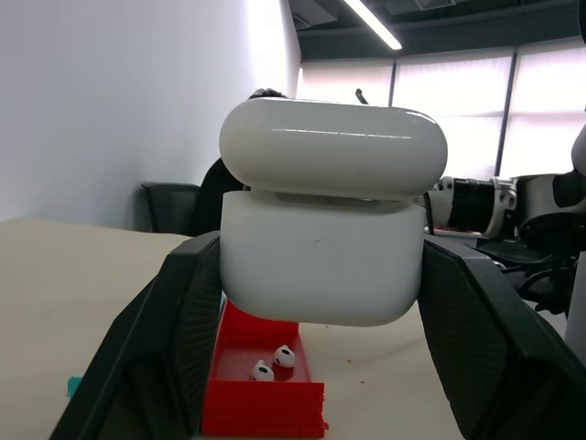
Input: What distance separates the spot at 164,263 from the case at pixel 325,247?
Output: approx. 3.6 centimetres
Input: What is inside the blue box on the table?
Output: The box is red; it holds two white earbuds.
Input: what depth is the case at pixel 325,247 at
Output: approx. 8.4 centimetres
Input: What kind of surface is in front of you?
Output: It is a pale, light beige tabletop in an indoor room.
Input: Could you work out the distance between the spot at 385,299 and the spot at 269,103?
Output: approx. 5.1 centimetres
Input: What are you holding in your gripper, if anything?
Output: I'm holding a glossy white earbud case with its lid open.
